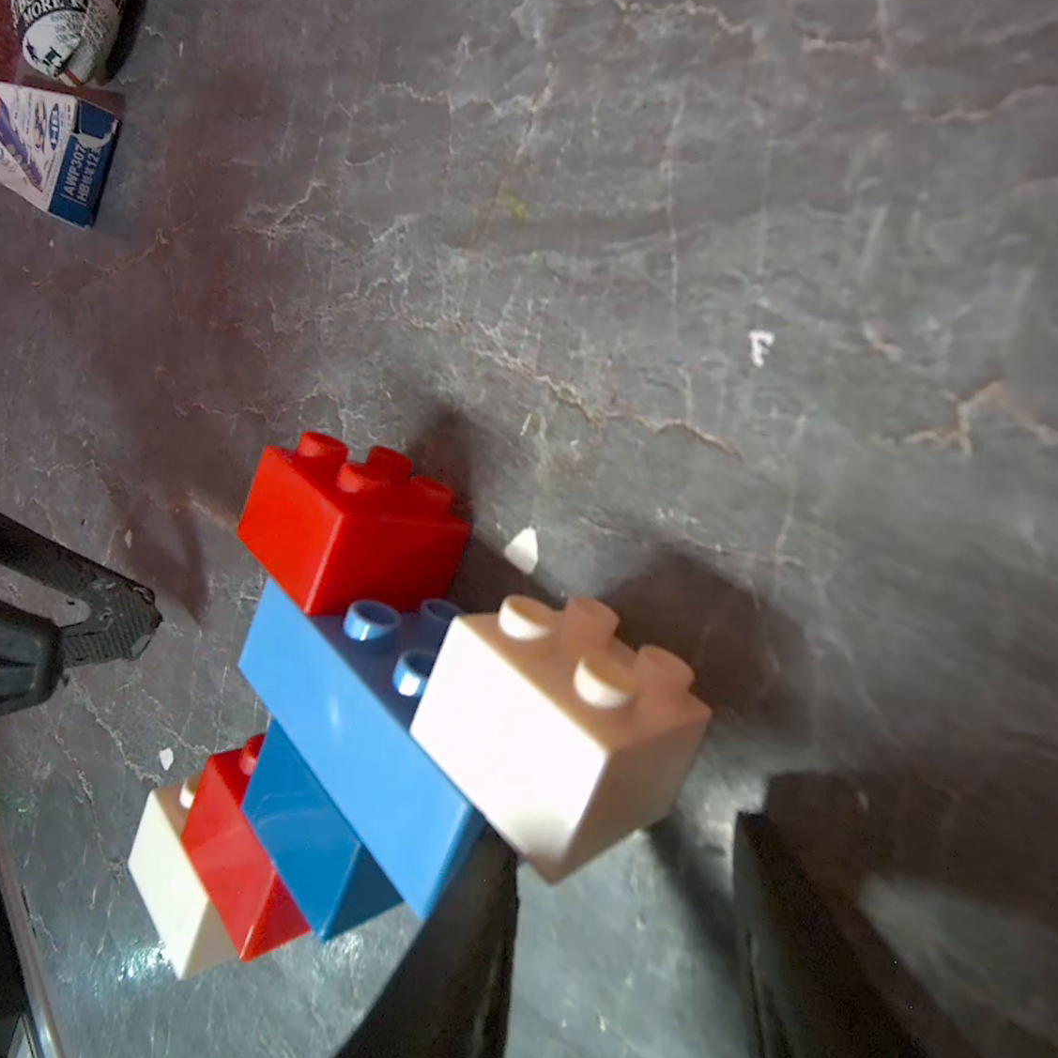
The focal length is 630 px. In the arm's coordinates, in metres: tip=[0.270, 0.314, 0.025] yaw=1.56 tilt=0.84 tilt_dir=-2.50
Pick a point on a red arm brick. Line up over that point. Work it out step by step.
Red arm brick: pixel (350, 533)
Spot straight below the gripper: (665, 837)
Gap right in the image ≈ -0.046 m
Gap up in the image ≈ 0.048 m
Image right, in the arm's axes = (cos(yaw), sin(yaw)) = (cos(1.56), sin(1.56)) = (0.011, 1.000)
Image up, in the arm's axes = (-sin(yaw), cos(yaw)) = (-1.000, 0.011)
Move = gap right · image right + gap up · image up = -0.046 · (0.011, 1.000) + 0.048 · (-1.000, 0.011) = (-0.049, -0.045) m
New position = tip + move = (0.270, 0.314) + (-0.049, -0.045) = (0.221, 0.269) m
Distance to move = √((-0.049)² + (-0.045)²) = 0.067 m
Lined up before moving (within 0.02 m)? 0.067 ≥ 0.02, so no
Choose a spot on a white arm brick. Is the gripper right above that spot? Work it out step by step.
White arm brick: pixel (554, 729)
Spot straight below the gripper: (665, 837)
Gap right in the image ≈ 0.003 m
Gap up in the image ≈ 0.020 m
Image right, in the arm's axes = (cos(yaw), sin(yaw)) = (cos(1.56), sin(1.56)) = (0.011, 1.000)
Image up, in the arm's axes = (-sin(yaw), cos(yaw)) = (-1.000, 0.011)
Move = gap right · image right + gap up · image up = 0.003 · (0.011, 1.000) + 0.020 · (-1.000, 0.011) = (-0.020, 0.003) m
New position = tip + move = (0.270, 0.314) + (-0.020, 0.003) = (0.250, 0.317) m
Distance to move = √((-0.020)² + 0.003²) = 0.02022 m
Lined up (within 0.02 m)? 0.02022 ≥ 0.02, so no
